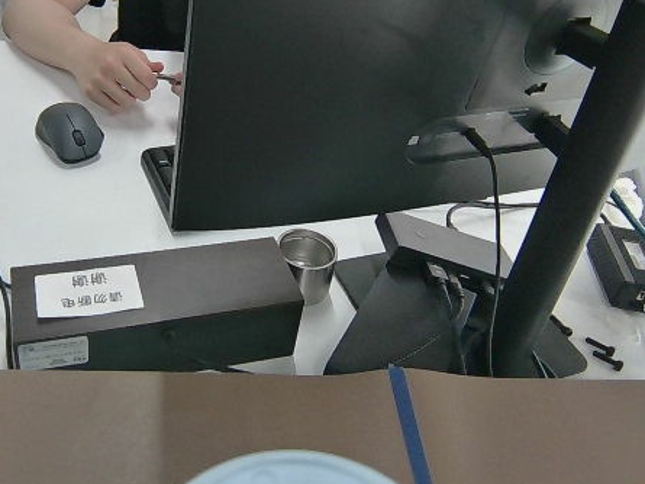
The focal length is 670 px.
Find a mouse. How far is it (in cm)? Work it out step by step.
Position in the image: (70, 131)
Edges: (52, 150), (89, 113)
Apparent size = √((89 - 52)² + (150 - 113)²) = 52 px
True size ≈ 6.3 cm
Distance from the camera = focal length · true size / apparent size = 670 · 6.3 / 52 = 81.2 cm
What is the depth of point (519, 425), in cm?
41.9
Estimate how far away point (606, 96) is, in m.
0.422
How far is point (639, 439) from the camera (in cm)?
41.9
